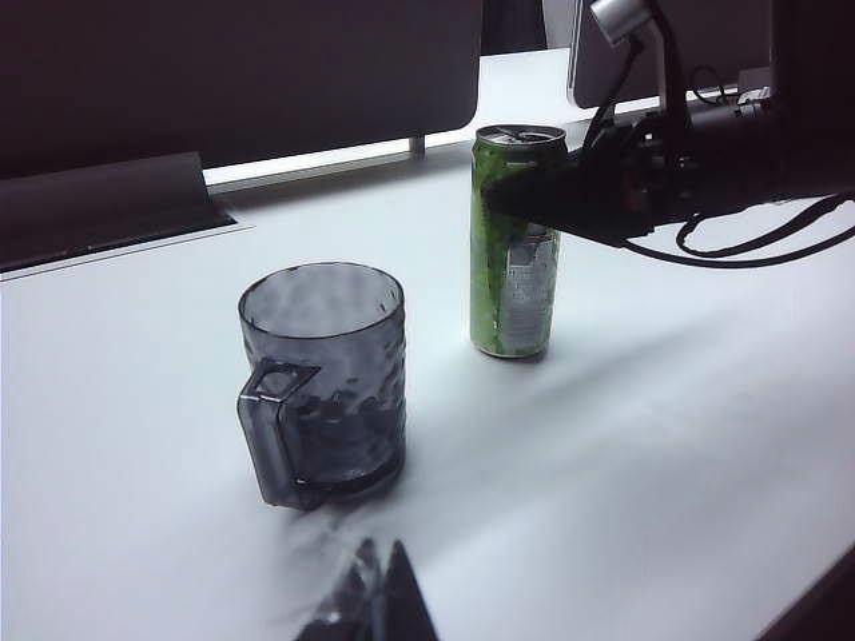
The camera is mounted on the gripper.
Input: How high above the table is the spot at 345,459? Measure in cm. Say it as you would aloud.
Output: Three centimetres
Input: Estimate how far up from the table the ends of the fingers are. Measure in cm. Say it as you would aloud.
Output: Fifteen centimetres
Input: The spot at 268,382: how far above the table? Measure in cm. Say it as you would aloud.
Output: Eight centimetres
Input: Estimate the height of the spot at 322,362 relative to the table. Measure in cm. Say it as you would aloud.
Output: Nine centimetres
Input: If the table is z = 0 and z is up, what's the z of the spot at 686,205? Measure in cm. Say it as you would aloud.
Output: Twelve centimetres
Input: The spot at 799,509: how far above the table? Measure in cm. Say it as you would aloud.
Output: Zero centimetres
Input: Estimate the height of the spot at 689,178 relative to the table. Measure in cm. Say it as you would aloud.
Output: Thirteen centimetres
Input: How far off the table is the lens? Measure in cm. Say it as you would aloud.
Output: Twenty-three centimetres
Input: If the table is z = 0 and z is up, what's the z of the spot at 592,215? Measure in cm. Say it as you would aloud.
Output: Eleven centimetres
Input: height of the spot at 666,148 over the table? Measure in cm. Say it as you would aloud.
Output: Fifteen centimetres
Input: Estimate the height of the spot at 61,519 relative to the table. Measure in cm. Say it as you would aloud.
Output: Zero centimetres
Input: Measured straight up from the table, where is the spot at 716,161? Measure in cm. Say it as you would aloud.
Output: Fourteen centimetres
